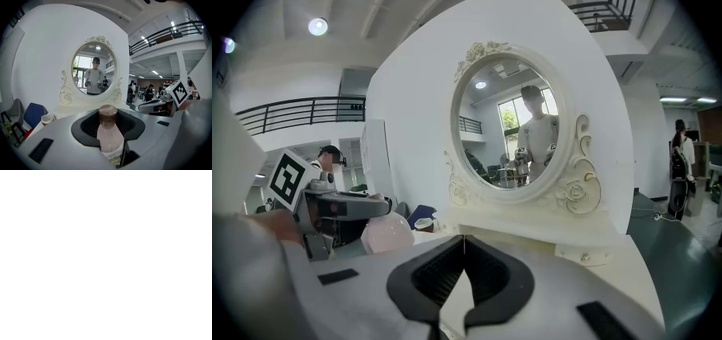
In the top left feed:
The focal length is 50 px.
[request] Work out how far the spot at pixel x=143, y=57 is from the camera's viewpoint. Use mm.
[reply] That's 1961 mm.
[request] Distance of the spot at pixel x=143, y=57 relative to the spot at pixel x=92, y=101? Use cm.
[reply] roughly 289.8 cm
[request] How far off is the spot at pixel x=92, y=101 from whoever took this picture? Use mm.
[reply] Roughly 466 mm from the viewpoint.
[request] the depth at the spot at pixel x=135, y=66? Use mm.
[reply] It's roughly 3168 mm from the lens.
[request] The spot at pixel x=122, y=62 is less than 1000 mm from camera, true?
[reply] yes
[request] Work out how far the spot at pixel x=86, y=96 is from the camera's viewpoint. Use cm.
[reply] I'd estimate 45.3 cm.
